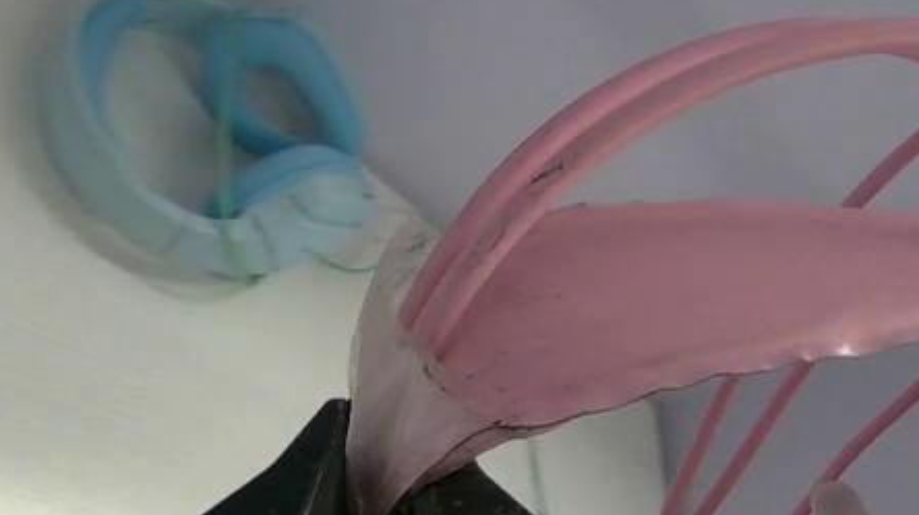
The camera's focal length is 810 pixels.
true width of the headphones at (299,203): 0.19 m
the headphones at (299,203) camera range: 0.46 m
